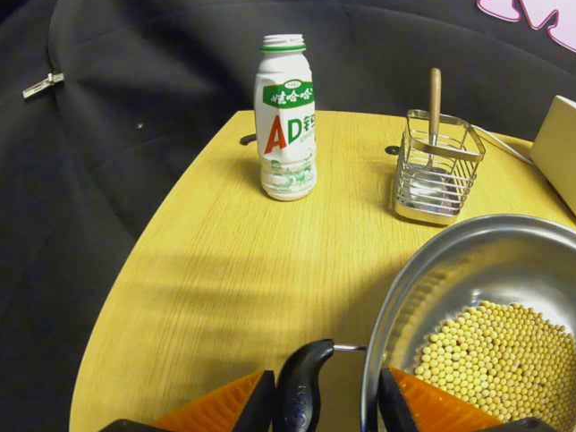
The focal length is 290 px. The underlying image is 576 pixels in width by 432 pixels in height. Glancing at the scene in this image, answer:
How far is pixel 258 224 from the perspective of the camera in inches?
11.49

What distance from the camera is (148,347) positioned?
0.606 ft

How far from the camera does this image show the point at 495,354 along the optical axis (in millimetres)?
149

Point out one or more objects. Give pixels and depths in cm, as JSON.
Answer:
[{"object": "wooden table", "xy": [220, 275], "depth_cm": 24.2}, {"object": "white drink bottle", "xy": [287, 121], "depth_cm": 25.6}, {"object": "steel pot", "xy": [516, 265], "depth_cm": 18.0}, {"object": "wooden-handled utensil", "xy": [435, 98], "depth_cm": 27.5}]

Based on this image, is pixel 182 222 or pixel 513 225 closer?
pixel 513 225

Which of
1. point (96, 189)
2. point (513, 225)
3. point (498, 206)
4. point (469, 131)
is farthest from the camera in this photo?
point (96, 189)

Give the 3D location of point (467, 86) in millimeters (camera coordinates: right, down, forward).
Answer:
(393, -357, 503)

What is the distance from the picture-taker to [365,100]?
58.2 cm

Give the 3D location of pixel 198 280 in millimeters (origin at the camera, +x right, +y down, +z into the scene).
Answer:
(-80, 62, 238)

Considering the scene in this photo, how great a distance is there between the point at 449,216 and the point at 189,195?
301 mm

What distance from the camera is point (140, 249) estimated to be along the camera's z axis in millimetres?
271

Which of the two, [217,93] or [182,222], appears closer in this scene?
[182,222]

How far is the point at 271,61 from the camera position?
0.741 feet

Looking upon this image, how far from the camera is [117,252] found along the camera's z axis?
0.642 metres

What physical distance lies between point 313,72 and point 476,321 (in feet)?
1.908

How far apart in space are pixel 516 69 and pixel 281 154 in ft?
2.085

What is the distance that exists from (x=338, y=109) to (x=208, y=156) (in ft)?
1.122

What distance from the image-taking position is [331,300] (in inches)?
8.51
